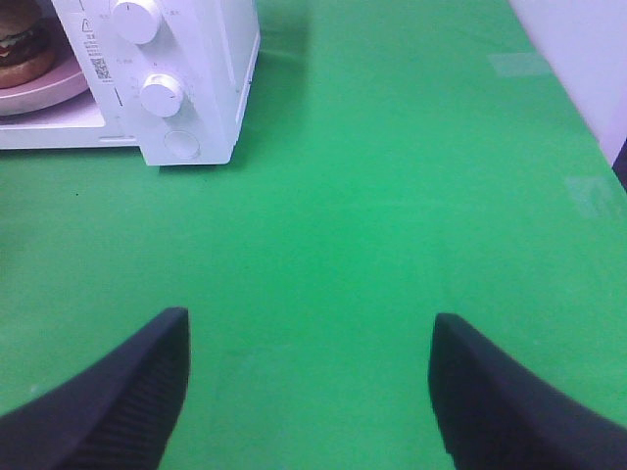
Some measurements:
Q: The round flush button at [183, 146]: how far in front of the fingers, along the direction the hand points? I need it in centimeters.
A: Around 40.3 centimeters.
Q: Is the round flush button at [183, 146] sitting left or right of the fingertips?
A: Left.
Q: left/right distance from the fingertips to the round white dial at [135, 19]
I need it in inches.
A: 5.4 inches left.
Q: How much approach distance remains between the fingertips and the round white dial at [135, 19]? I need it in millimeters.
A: Around 328 millimeters.
